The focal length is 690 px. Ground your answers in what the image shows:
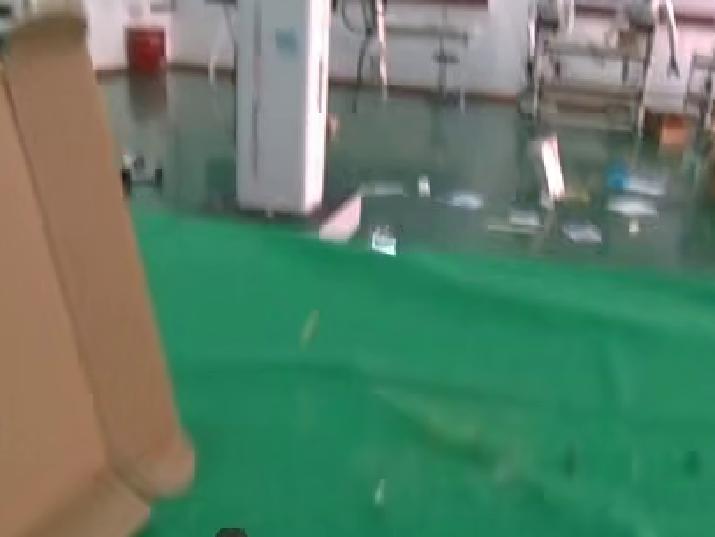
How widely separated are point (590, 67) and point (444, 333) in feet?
21.079

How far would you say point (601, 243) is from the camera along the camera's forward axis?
3335 millimetres

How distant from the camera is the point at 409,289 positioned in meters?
0.731

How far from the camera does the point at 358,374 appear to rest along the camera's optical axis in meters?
0.562

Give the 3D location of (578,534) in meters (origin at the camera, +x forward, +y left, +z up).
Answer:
(0.391, -0.128, -0.155)

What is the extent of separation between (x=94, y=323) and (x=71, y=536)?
0.114 meters

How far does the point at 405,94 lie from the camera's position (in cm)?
700.2

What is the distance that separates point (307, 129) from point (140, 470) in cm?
219.1

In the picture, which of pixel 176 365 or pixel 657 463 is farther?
pixel 176 365

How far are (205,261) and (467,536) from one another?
0.486 m

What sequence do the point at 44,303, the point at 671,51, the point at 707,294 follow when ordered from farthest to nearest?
the point at 671,51, the point at 707,294, the point at 44,303

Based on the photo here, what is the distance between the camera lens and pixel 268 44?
243.2 centimetres

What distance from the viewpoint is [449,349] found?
0.606 metres

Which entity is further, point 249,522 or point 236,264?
point 236,264

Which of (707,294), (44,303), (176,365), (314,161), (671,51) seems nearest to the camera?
(44,303)

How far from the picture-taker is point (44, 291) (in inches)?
15.14

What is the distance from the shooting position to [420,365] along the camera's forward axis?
577mm

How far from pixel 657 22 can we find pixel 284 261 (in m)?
6.503

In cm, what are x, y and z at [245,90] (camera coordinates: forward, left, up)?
(250.4, 39.3, 63.4)

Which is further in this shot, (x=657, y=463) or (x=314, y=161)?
(x=314, y=161)

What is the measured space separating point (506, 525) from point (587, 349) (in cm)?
25.8

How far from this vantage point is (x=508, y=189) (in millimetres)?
4255

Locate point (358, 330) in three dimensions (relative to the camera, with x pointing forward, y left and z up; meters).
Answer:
(0.636, -0.002, -0.056)
